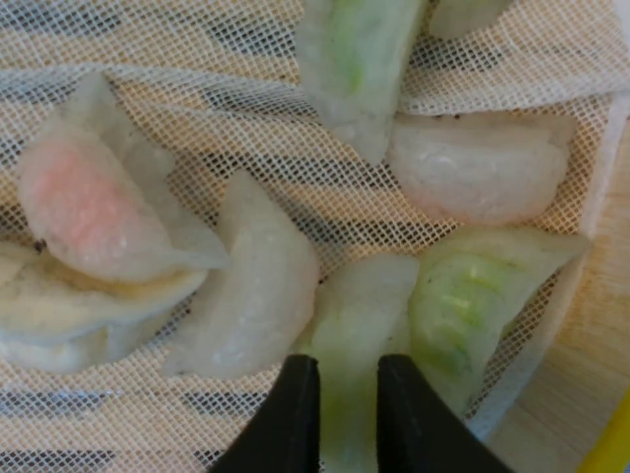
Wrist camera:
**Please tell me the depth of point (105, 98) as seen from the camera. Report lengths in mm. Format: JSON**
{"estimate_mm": 123}

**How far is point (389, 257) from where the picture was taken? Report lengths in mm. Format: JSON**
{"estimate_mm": 132}

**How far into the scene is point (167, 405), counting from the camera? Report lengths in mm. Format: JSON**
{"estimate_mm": 135}

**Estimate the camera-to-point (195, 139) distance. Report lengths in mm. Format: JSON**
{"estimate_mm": 127}

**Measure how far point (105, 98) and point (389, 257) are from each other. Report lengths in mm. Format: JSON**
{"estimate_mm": 68}

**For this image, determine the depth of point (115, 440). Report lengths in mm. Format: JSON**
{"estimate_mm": 136}

